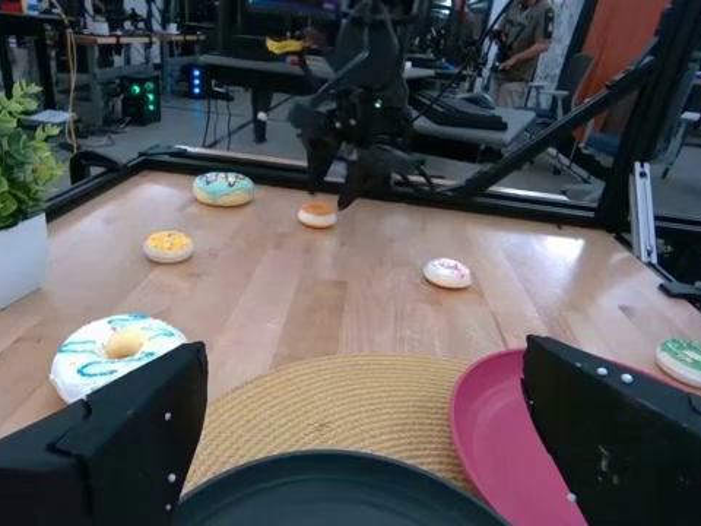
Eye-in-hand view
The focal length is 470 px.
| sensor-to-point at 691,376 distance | 16.0 in |
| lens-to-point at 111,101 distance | 139.3 in |
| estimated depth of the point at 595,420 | 3.3 in |
